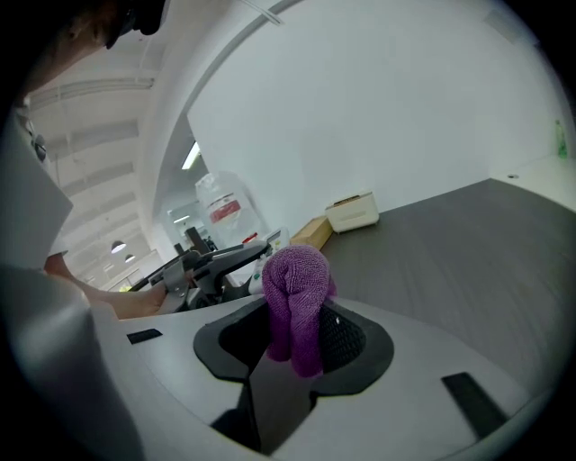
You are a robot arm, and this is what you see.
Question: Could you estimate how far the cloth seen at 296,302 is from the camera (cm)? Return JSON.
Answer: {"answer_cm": 8.6}

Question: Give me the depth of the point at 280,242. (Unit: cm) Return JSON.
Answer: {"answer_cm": 18.8}

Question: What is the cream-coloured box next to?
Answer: The cream-coloured box is next to a light brown box, close to the white wall.

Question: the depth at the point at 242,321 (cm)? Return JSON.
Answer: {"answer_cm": 6.5}

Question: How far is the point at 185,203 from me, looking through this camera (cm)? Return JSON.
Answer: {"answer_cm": 333.8}

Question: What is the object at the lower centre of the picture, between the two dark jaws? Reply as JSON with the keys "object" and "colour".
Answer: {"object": "cloth", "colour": "purple"}

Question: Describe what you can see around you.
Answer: You are holding a purple cloth between the black jaws of your gripper, above a dark grey tabletop. A cream box and a brown box sit near a white partition, with a clear plastic bag beyond them. On the left, a person's arm is visible, along with some black equipment, in a bright room with a white ceiling.

